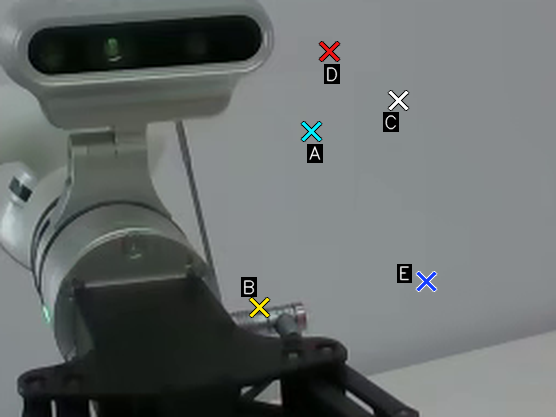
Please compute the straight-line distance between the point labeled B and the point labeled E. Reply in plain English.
The distance from the point labeled B to the point labeled E is 11.8 cm.

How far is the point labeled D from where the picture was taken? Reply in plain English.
The depth of the point labeled D is 88.7 cm.

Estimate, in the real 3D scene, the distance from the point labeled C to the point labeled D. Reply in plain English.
The direct distance between the point labeled C and the point labeled D works out to 5.9 cm.

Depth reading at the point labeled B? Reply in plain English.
From where the picture was taken, the point labeled B is about 90.0 cm away.

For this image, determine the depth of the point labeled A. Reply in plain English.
The estimated depth of the point labeled A from the camera is 89.2 cm.

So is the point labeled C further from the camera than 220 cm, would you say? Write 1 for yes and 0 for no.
0

